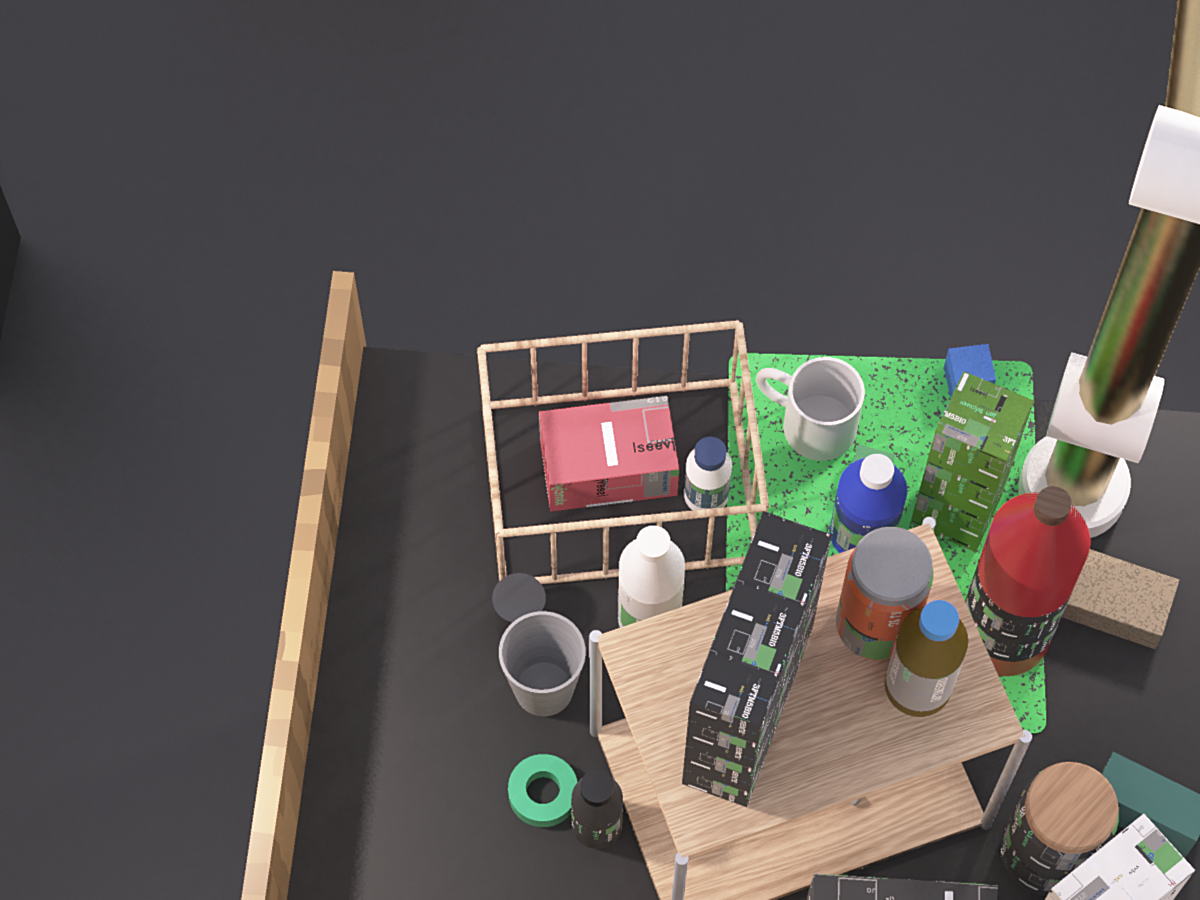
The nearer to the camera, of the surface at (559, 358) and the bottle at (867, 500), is the bottle at (867, 500).
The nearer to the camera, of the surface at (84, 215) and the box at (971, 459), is the box at (971, 459).
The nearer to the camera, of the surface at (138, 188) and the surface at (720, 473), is the surface at (720, 473).
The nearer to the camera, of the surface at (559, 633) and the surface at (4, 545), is the surface at (559, 633).
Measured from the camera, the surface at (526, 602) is eight feet away.
